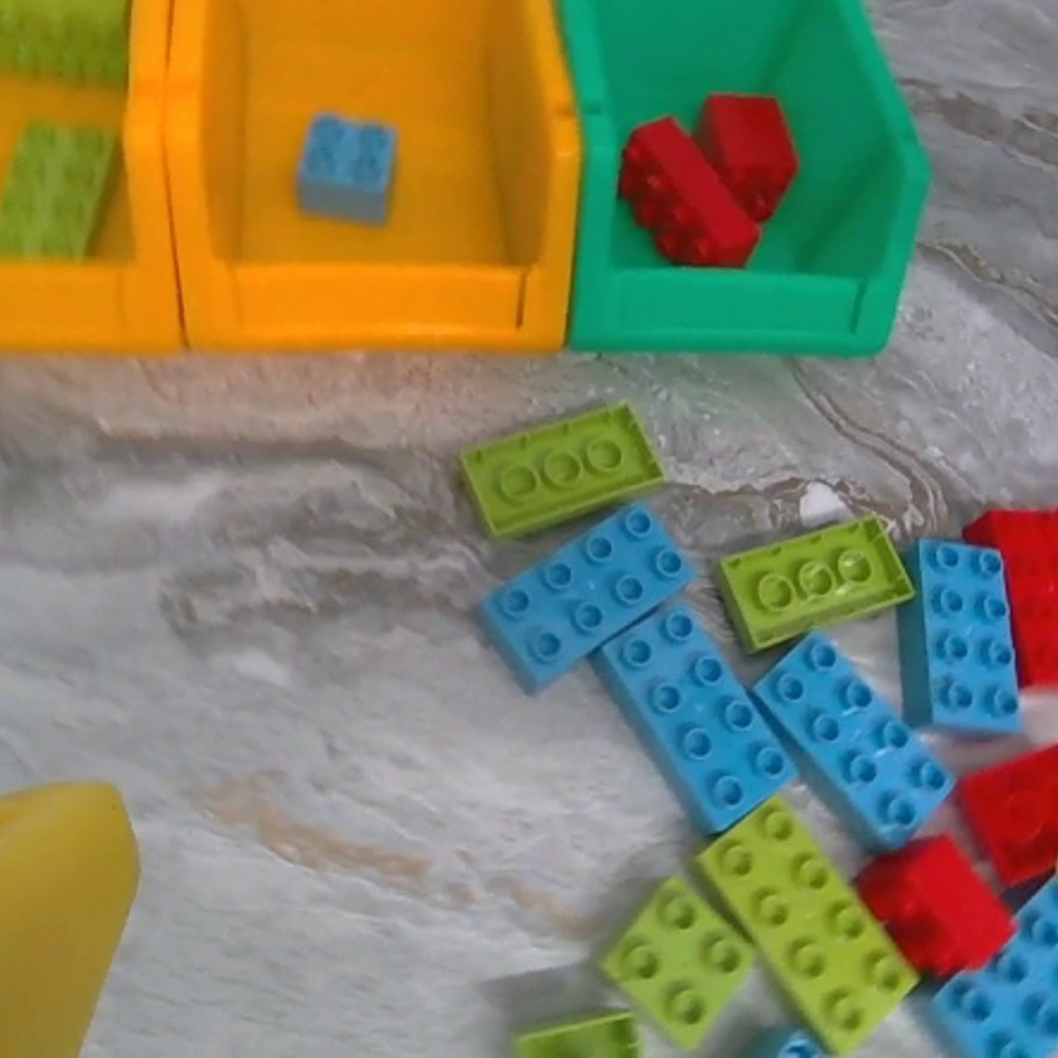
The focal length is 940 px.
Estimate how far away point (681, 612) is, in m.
0.29
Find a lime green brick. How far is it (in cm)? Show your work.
Location: (679, 963)
Edges: (635, 920), (724, 1003)
Size in pixels = √((724 - 635)² + (1003 - 920)²) = 122 px
True size ≈ 3.2 cm
Depth = focal length × true size / size in pixels = 940 × 3.2 / 122 = 24.7 cm
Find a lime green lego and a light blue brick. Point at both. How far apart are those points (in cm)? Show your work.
Lime green lego: pixel (844, 975), depth ≈ 25.9 cm
Light blue brick: pixel (583, 593), depth ≈ 29.1 cm
Gap in the image plane ≈ 12.6 cm
Depth gap = 29.1 - 25.9 = 3.2 cm
Distance = √(gap in the image plane² + depth gap²) = √(12.6² + 3.2²) = 13.0 cm
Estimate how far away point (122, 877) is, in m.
0.09
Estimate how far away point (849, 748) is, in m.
0.29
